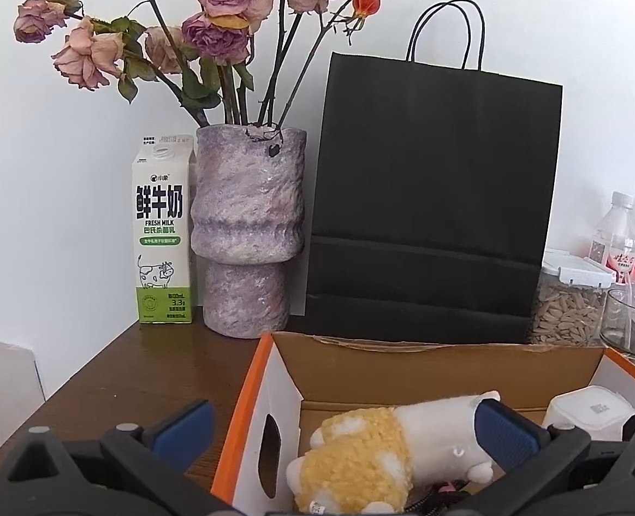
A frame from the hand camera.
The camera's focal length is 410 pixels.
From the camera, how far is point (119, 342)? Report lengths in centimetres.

Roughly 43.9 centimetres.

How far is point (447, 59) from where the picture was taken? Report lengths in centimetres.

Around 46.9 centimetres.

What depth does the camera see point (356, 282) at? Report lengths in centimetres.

Somewhere near 43.7 centimetres.

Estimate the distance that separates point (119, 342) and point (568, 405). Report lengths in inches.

Roughly 18.0 inches in a straight line.

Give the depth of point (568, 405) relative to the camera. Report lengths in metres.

0.207 metres, roughly.

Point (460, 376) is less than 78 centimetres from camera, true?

yep

